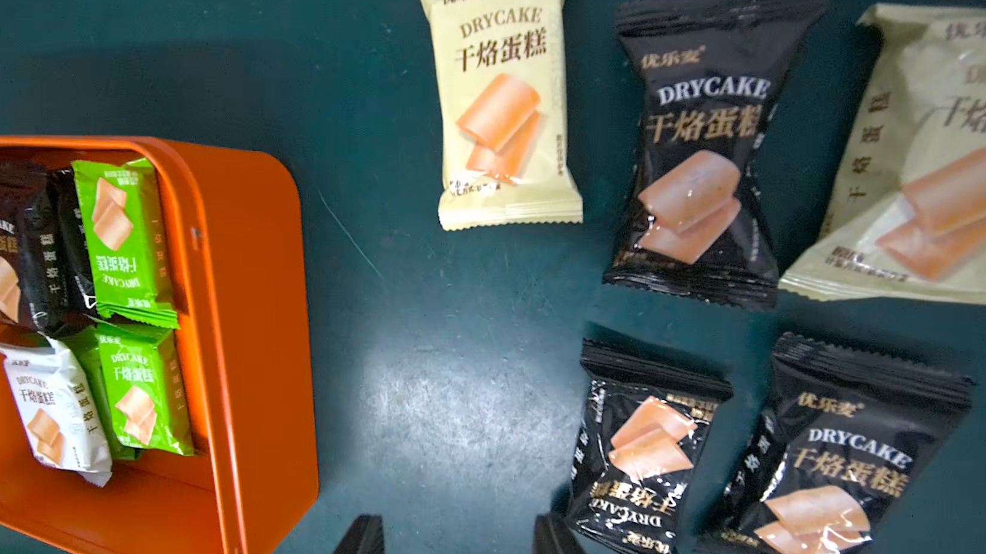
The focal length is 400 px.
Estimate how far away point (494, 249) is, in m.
0.169
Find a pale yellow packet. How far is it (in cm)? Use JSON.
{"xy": [493, 6], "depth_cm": 13.5}
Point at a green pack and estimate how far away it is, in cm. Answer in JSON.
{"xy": [118, 194], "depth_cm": 18.8}
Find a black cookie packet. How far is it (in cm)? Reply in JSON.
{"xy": [653, 403], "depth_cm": 14.8}
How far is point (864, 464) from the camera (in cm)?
13.1
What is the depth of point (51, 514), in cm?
22.1
